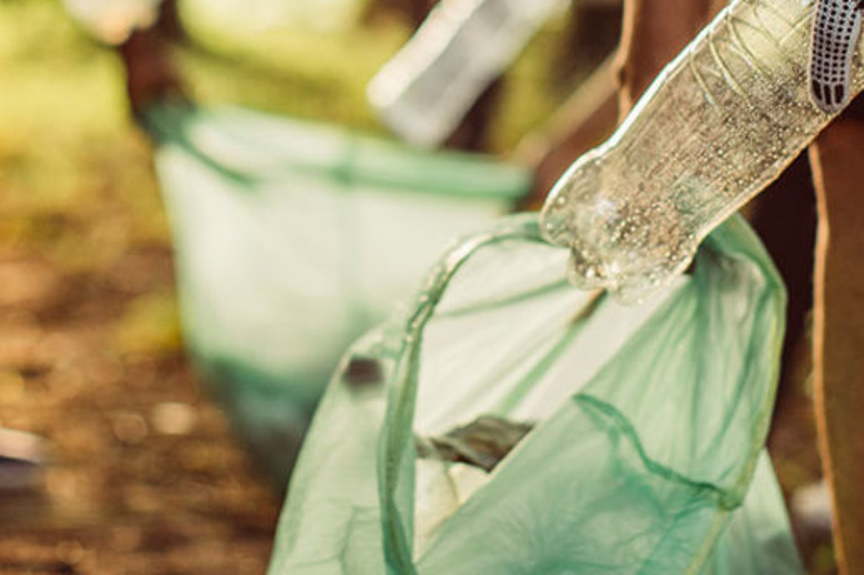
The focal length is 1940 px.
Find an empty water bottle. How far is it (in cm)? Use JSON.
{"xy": [696, 139], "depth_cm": 90.4}
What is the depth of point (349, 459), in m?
0.902
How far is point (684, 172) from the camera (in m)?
0.906
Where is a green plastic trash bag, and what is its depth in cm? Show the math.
Location: (564, 477)
Edges: (274, 552), (769, 412)
Span in pixels = √((769 − 274)² + (552 − 412)²) = 514 px
Real span ≈ 24.0 cm
Depth = focal length × real span / span in pixels = 1940 × 24.0 / 514 = 90.6 cm
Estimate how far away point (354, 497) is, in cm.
89.3
